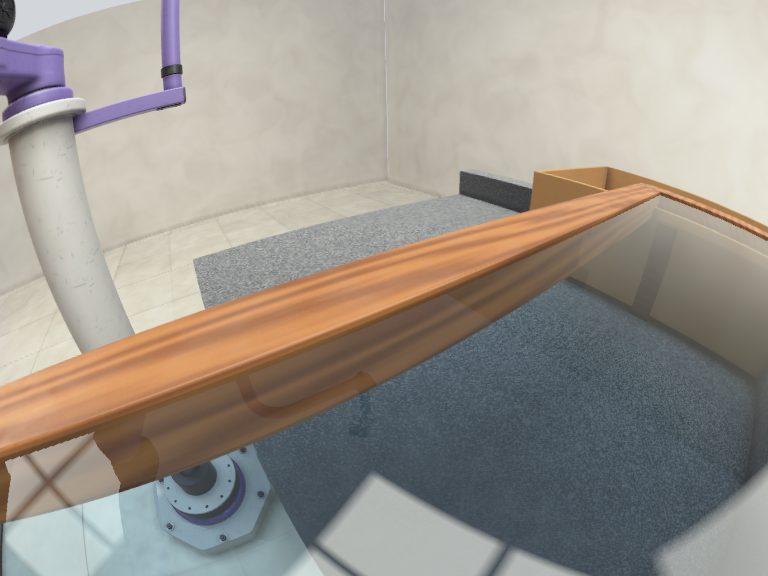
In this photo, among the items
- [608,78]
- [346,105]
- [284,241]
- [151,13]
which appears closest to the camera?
[284,241]

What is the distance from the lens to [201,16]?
209.5cm

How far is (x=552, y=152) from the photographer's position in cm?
214.5

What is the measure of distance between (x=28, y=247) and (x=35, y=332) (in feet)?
4.812

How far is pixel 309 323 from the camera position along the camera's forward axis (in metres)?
0.188

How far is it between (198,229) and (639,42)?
3.822 m

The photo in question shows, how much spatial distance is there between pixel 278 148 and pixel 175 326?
3.508 metres

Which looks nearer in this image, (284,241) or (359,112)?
(284,241)

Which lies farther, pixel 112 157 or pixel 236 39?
pixel 236 39

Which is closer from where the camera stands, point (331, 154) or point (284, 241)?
point (284, 241)

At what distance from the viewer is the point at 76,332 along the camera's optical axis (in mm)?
376

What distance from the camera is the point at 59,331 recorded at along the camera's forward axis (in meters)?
1.377

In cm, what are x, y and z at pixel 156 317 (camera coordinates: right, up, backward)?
(-124.4, -16.1, -153.3)

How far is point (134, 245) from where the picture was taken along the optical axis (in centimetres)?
257.5

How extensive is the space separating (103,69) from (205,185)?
1.656 metres

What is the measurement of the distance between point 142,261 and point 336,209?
180.4cm

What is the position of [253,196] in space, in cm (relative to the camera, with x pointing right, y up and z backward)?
(-138.2, 96.9, -327.0)

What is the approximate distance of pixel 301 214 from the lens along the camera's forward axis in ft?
9.716

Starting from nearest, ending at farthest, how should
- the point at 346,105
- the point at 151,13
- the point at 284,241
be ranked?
the point at 284,241
the point at 151,13
the point at 346,105

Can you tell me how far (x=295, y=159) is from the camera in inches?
132.48

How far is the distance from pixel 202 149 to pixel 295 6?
1.812 meters

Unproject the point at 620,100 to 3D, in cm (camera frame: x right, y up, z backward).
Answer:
(153.7, 121.9, -154.8)

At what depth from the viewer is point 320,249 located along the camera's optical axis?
43.60 inches
